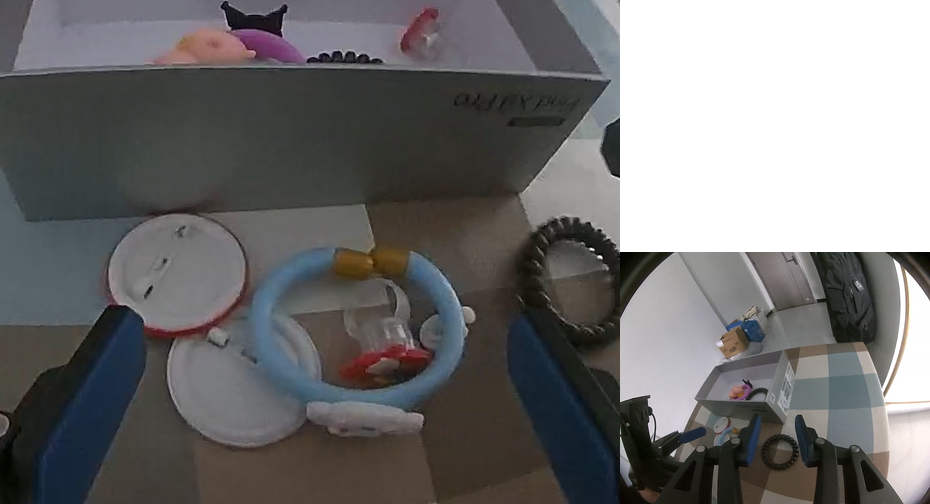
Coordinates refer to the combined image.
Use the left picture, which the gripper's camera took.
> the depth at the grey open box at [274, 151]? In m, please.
0.147 metres
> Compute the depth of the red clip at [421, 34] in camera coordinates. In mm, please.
207 millimetres
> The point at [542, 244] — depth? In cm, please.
17.9 centimetres
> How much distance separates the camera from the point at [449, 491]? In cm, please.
14.0 centimetres
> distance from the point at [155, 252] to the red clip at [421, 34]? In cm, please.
13.9 centimetres
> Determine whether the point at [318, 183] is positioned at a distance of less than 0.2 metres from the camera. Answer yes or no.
yes
